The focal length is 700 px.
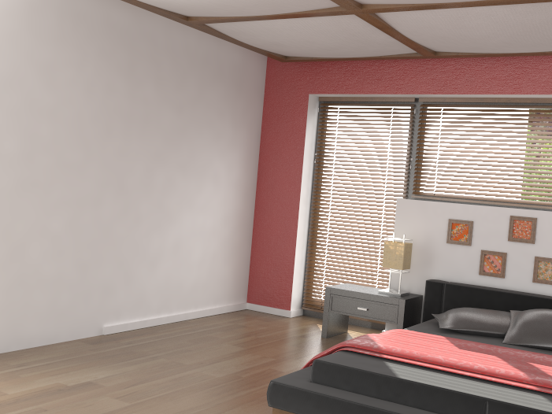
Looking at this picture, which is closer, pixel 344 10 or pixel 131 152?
pixel 344 10

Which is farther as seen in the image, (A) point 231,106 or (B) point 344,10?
(A) point 231,106

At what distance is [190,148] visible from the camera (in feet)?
19.4

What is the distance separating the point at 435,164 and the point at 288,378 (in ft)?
9.73

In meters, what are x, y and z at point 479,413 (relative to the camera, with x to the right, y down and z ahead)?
(0.95, 0.96, 3.24)

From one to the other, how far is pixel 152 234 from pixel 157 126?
86 centimetres

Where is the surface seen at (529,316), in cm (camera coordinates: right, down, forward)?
(169, 73, 464)

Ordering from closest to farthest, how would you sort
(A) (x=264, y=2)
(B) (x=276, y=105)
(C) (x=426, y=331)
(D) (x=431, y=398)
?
(D) (x=431, y=398), (A) (x=264, y=2), (C) (x=426, y=331), (B) (x=276, y=105)

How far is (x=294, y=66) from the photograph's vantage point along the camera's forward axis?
660cm

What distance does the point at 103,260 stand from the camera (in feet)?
16.9

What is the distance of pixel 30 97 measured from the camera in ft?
14.7

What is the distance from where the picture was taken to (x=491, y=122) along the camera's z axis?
5804 millimetres

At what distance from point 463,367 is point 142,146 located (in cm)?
297

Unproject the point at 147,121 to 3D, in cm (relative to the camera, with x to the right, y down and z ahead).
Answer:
(-100, -66, 542)

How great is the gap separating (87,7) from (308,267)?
315cm

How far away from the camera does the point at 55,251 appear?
4.77m

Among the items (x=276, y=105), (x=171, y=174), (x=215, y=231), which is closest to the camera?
(x=171, y=174)

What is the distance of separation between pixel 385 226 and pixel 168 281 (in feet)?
6.52

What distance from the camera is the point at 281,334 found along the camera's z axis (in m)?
5.74

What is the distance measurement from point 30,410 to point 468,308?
3.02 meters

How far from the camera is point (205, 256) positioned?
6.21 m

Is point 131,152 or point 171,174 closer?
point 131,152

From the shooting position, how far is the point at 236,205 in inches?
258
